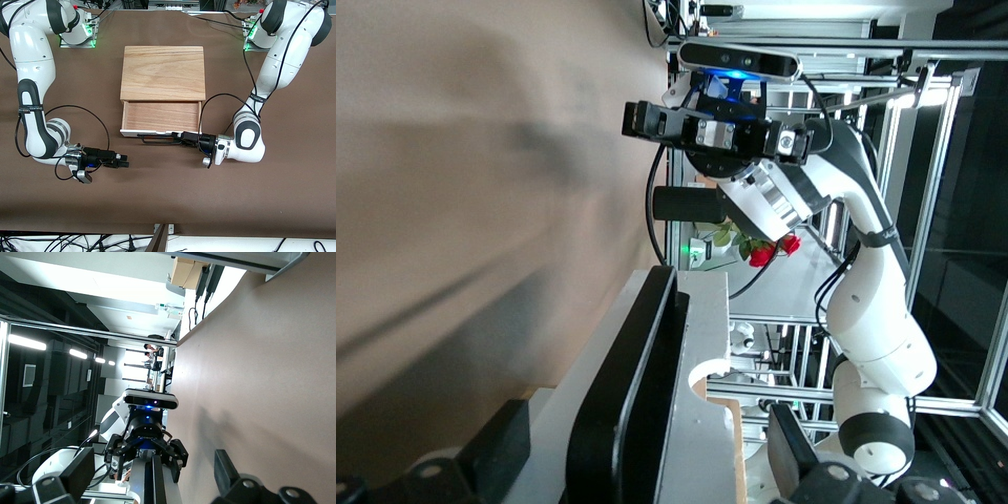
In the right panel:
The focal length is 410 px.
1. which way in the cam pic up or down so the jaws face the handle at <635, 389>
up
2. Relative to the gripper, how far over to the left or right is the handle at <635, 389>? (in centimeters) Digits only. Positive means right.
-0.4
